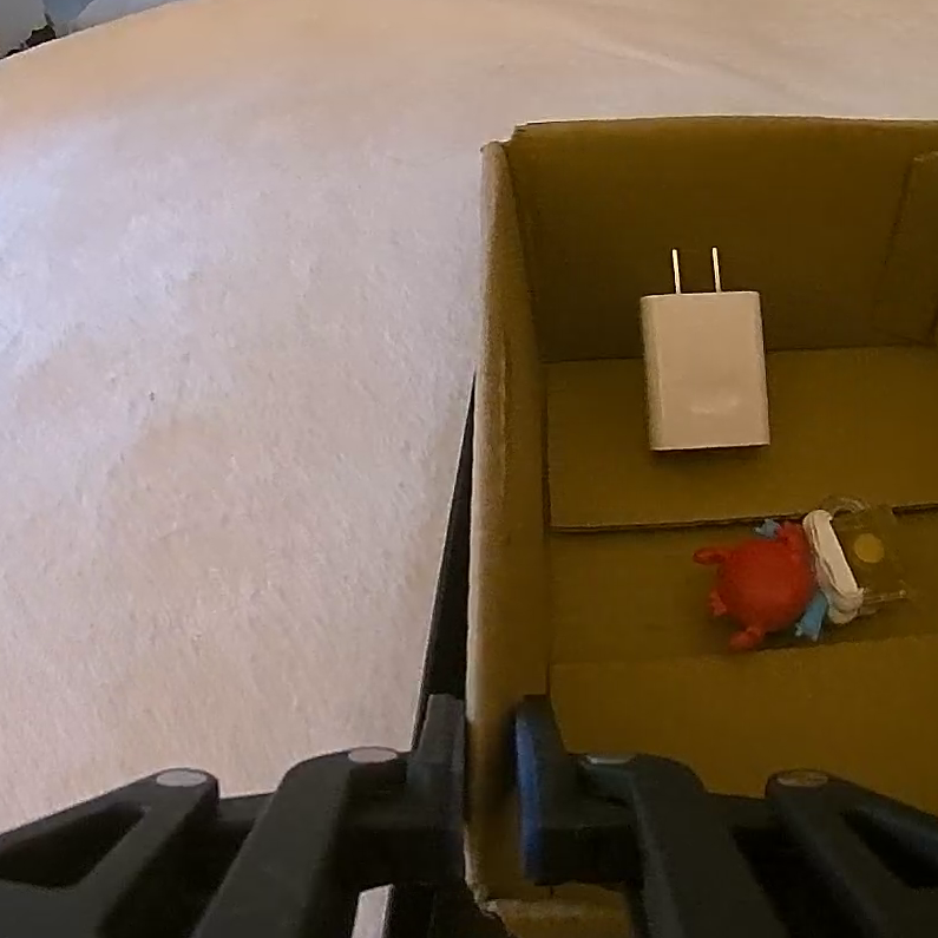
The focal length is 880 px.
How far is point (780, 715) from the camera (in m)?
0.227
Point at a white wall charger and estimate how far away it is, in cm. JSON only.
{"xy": [704, 369], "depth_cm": 24.9}
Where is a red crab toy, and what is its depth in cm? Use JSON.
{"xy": [754, 594], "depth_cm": 22.9}
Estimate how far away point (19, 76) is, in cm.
54.3
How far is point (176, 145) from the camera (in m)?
0.441
